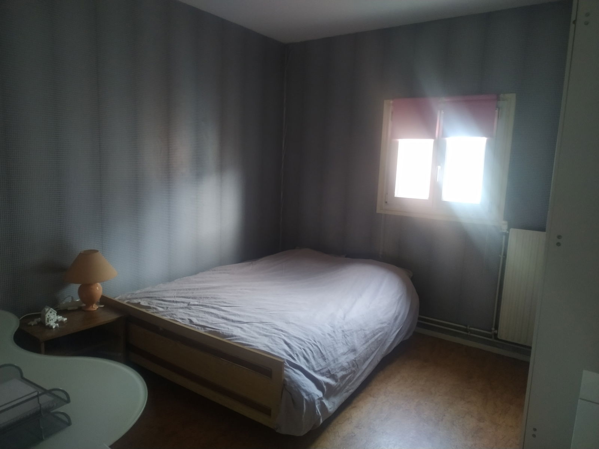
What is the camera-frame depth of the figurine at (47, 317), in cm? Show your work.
Edge pixels: (28, 324), (67, 319)
Real size across the view ≈ 20.9 cm
Apparent size = sqrt((67 - 28)^2 + (324 - 319)^2) = 39 px
Focal length ≈ 420 px
Distance = focal length * real size / apparent size = 420 * 20.9 / 39 = 225.1 cm
